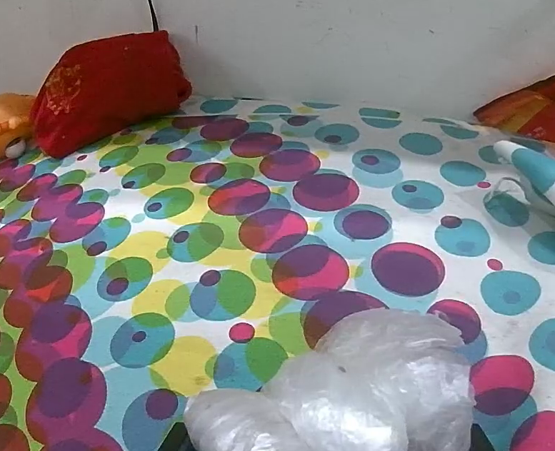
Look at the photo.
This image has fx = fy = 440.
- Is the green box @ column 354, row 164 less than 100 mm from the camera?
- This image doesn't seem to have a green box in it.
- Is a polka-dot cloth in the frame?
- yes
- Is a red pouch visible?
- yes
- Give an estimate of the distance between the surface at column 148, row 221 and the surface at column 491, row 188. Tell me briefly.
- approx 168 mm
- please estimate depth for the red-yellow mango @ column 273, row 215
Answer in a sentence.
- I don't see any red-yellow mango in this image.
